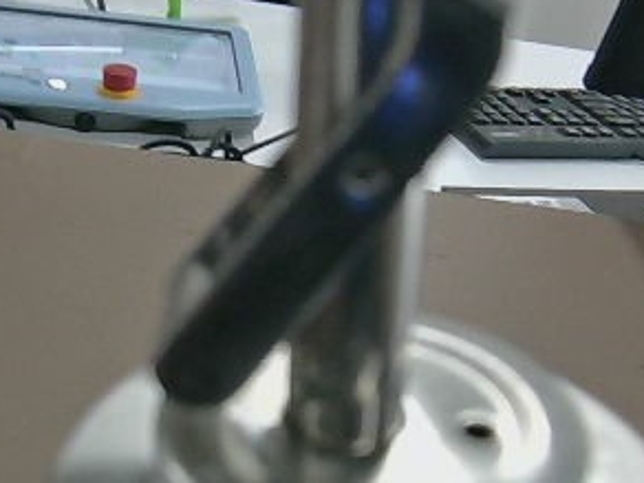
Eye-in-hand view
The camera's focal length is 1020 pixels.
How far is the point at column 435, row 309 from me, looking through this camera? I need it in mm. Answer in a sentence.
Measured from the camera, the point at column 435, row 309 is 494 millimetres away.
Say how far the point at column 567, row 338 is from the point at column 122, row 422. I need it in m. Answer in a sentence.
The distance of the point at column 567, row 338 from the point at column 122, row 422 is about 0.362 metres.
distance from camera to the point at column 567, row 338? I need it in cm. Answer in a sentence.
Seen from the camera, the point at column 567, row 338 lies at a depth of 49.5 centimetres.
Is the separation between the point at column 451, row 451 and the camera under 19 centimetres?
yes
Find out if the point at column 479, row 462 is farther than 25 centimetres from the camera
no
